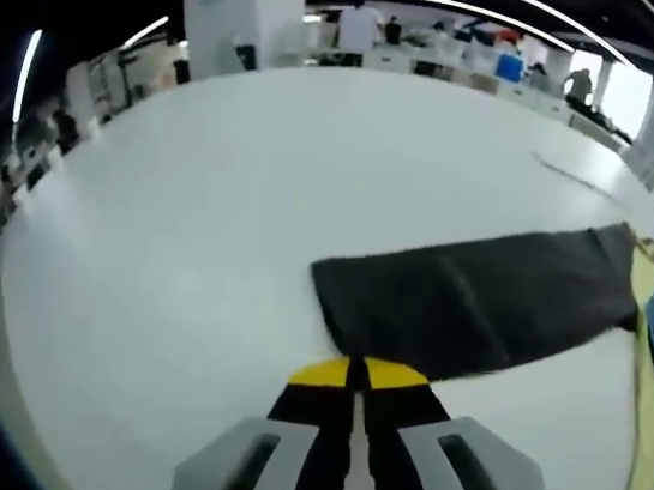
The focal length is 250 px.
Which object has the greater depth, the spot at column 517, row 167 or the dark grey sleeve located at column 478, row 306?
The spot at column 517, row 167 is the farther one.
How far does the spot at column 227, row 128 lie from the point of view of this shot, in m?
Approximately 0.383 meters.
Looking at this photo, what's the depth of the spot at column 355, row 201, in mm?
Maybe 220 millimeters.
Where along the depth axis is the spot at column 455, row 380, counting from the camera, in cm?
It's about 11.3 centimeters away.
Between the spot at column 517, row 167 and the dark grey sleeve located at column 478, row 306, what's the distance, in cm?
Straight line: 26.9 centimeters.
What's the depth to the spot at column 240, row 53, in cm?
I'd say 168.2 centimeters.
